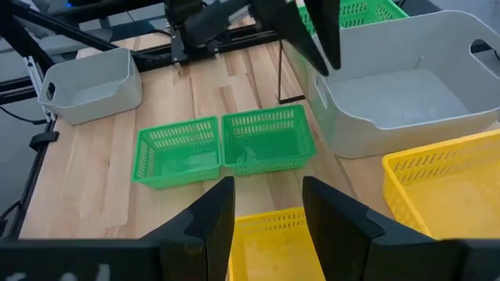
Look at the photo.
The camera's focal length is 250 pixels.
(1) Picture-wise, does getting the yellow basket at 441,180 to the top green basket at 362,12 require moving it down or up?
(A) down
(B) up
Solution: B
(2) Toward which side of the frame must the top green basket at 362,12 be moved to get to the yellow basket at 441,180? Pick left or right.
(A) right
(B) left
Solution: A
(3) Would the gripper's fingertips pass the top green basket at 362,12 on a forward move of 0.2 m?
(A) No
(B) Yes
Solution: A
(4) Look at the top green basket at 362,12. Is the yellow basket at 441,180 farther from the camera than that, or closer?
(A) farther
(B) closer
Solution: B
